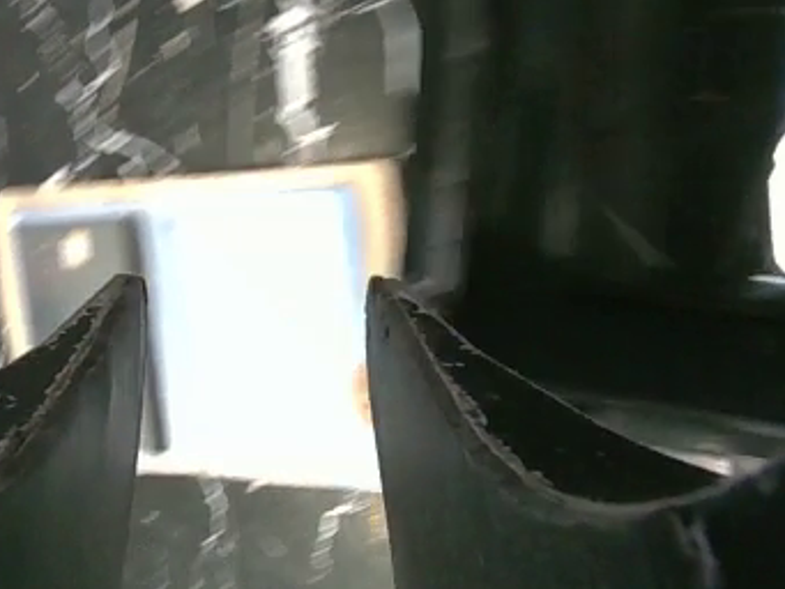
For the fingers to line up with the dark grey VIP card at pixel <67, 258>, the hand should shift 7.2 cm left.
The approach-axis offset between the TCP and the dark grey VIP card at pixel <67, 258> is 11.4 cm.
